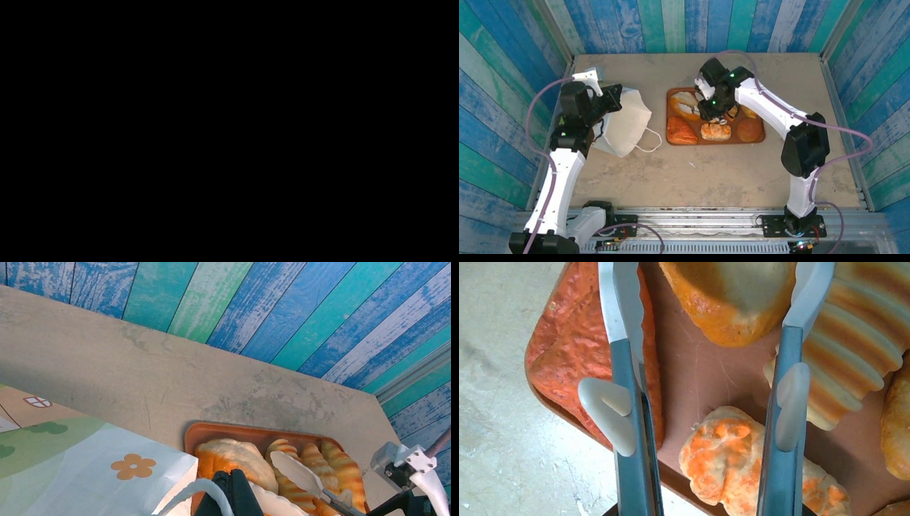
Q: Side of the ridged croissant at (872, 316) with respect to the end effector: left or right?
A: Right.
Q: Side of the knobbly bun at (749, 461) with respect to the end effector: left or right?
A: Right.
Q: How far must the arm move sideways so the gripper is aligned with the orange-crusted loaf at (726, 284)?
A: Right: 0.9 centimetres.
Q: Advance the TCP 5.2 centimetres along its approach direction: would it remain short of the ridged croissant at (872, 316)?
A: Yes.
Q: would 9 centimetres of forward travel leave the gripper short of the knobbly bun at (749, 461)
A: No.
